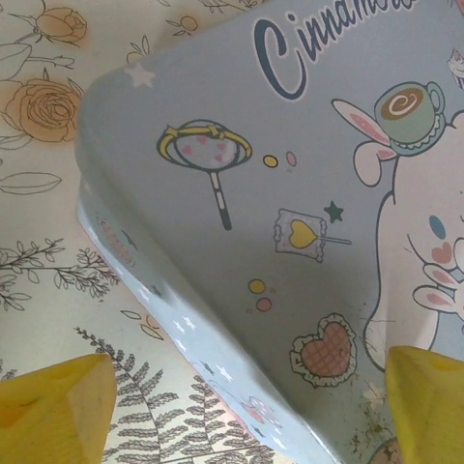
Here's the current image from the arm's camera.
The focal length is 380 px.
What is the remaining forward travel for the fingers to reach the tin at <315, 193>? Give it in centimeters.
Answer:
2.0 cm
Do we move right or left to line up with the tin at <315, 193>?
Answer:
Right
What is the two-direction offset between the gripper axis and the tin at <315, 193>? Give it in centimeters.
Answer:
1.7 cm to the right, 3.9 cm up
